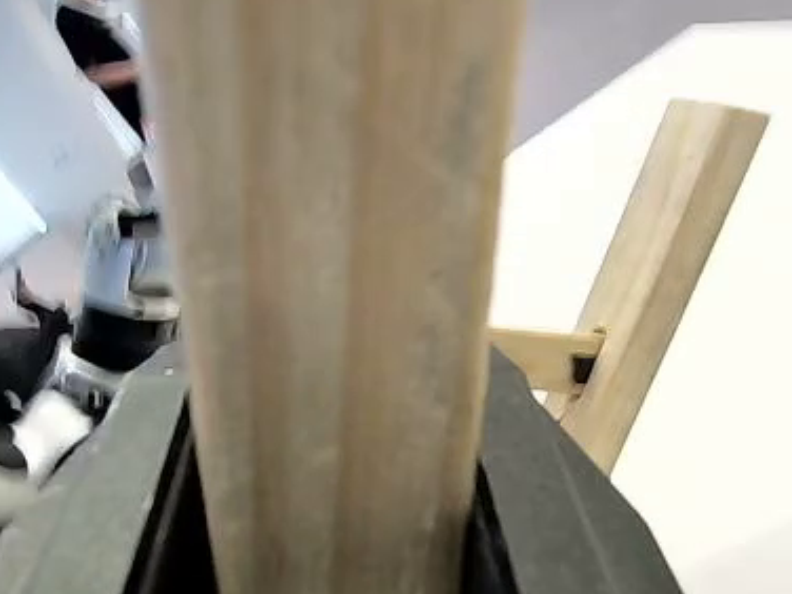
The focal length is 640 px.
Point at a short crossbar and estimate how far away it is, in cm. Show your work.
Position in the image: (548, 363)
Edge pixels: (547, 390), (548, 331)
Size in the image = √((548 − 547)² + (390 − 331)²) = 59 px
Physical size ≈ 1.7 cm
Distance = focal length × physical size / size in the image = 640 × 1.7 / 59 = 18.4 cm
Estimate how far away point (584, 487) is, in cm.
6.0
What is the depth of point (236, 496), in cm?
5.9
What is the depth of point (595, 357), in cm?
18.2
